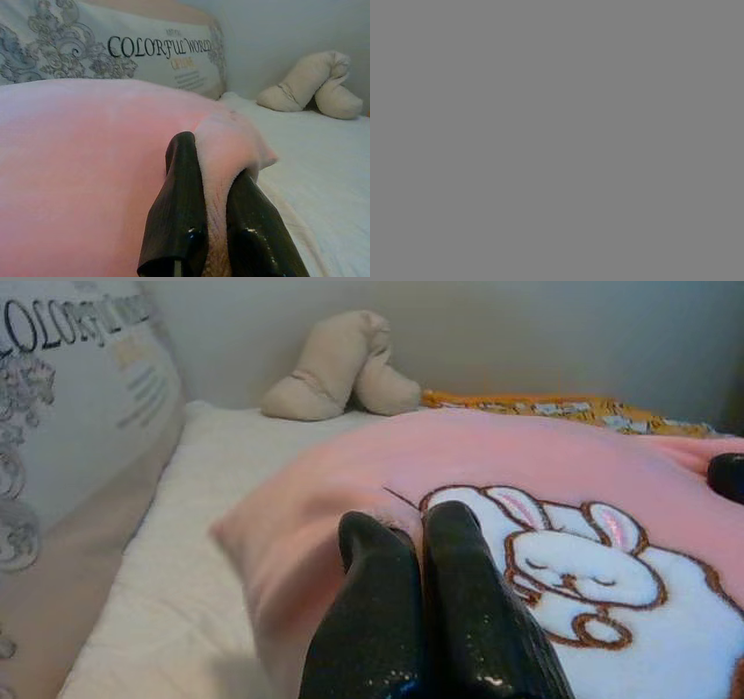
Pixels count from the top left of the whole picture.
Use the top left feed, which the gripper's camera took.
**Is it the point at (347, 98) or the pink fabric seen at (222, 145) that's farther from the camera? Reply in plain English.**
From the camera's viewpoint, the farther of the point at (347, 98) and the pink fabric seen at (222, 145) is the point at (347, 98).

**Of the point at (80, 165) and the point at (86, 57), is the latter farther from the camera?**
yes

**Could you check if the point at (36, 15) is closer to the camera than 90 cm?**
yes

